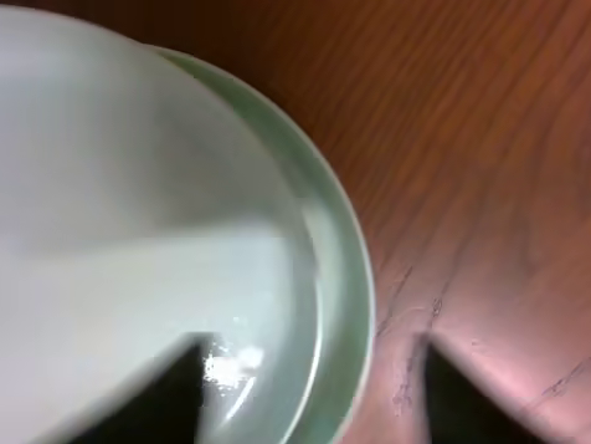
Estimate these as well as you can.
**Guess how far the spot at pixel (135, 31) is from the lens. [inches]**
Roughly 6.0 in.

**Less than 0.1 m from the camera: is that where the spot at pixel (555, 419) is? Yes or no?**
No

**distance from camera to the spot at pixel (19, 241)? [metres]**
Its depth is about 0.149 m.

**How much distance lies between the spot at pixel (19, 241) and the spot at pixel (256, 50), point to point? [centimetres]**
11.2 cm or so.

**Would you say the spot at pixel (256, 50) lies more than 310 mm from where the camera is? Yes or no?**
No

